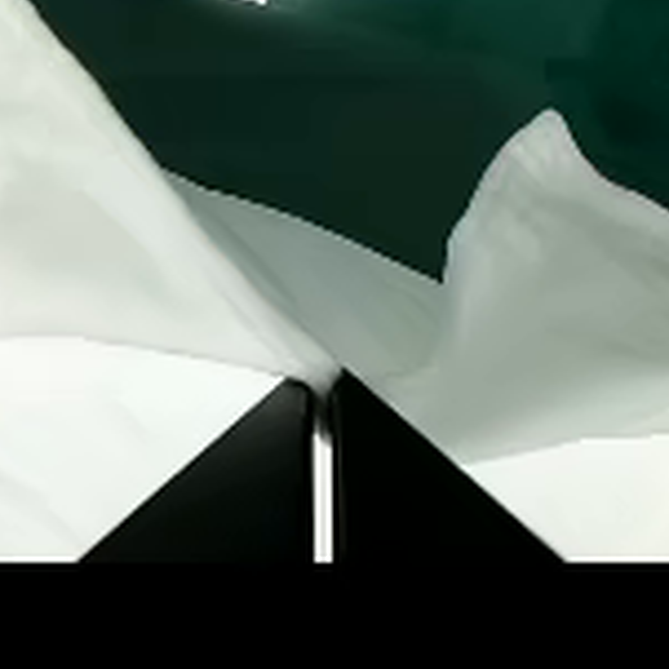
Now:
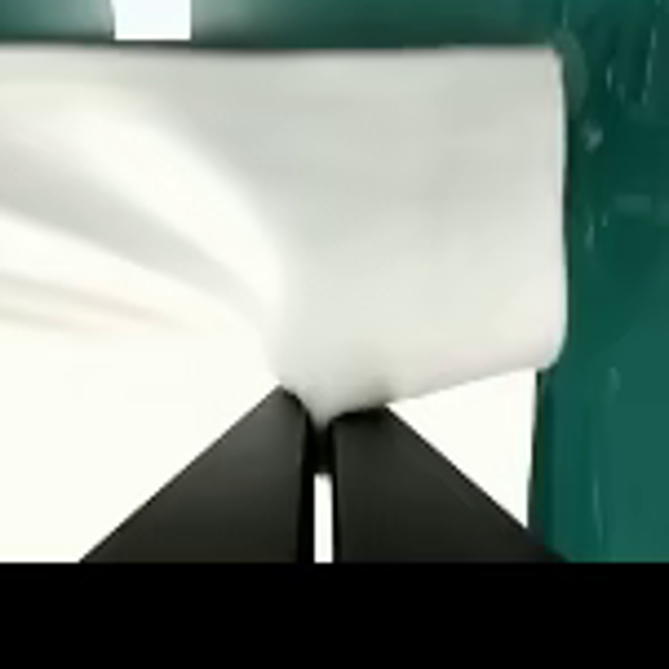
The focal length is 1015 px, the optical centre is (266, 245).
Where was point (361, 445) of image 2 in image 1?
on the gripper
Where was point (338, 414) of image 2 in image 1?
on the gripper
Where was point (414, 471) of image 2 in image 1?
on the gripper
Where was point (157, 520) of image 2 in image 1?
on the gripper
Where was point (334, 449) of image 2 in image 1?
on the gripper
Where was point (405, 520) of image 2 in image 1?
on the gripper
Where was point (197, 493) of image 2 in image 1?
on the gripper
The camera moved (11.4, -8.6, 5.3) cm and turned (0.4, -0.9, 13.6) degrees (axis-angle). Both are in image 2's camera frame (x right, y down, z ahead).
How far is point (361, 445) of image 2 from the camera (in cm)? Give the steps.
In image 1: it moves with the camera, so can't triangulate
Estimated depth: about 13.6 cm
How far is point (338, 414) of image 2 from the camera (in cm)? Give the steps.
In image 1: it moves with the camera, so can't triangulate
Estimated depth: about 14.7 cm
